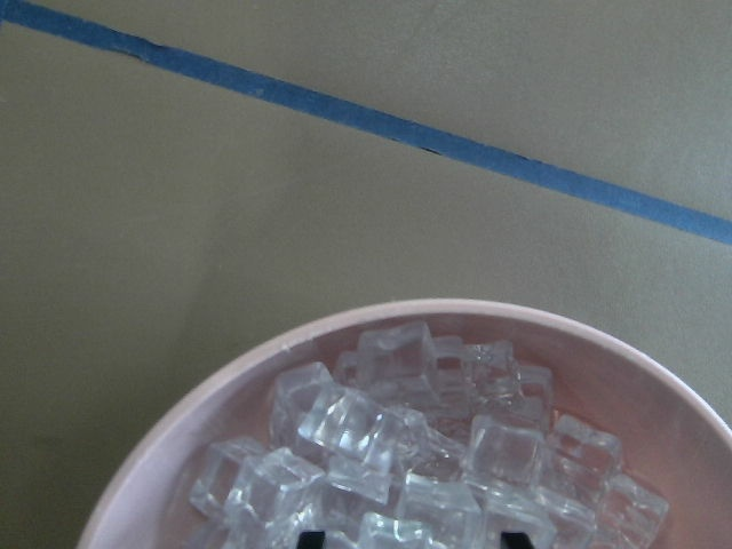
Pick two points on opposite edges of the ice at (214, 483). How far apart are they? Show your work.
Physical size ≈ 2.9 cm
Endpoints: (199, 510), (243, 437)
Apparent size = √((243 - 199)² + (510 - 437)²) = 85 px
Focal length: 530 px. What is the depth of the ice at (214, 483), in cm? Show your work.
Depth = focal length · physical size / apparent size = 530 · 2.9 / 85 = 18.1 cm
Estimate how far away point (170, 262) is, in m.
0.225
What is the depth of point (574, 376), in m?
0.183
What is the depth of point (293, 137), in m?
0.225
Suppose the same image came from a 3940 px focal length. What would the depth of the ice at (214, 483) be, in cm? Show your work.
Depth = focal length · physical size / apparent size = 3940 · 2.9 / 85 = 134.4 cm
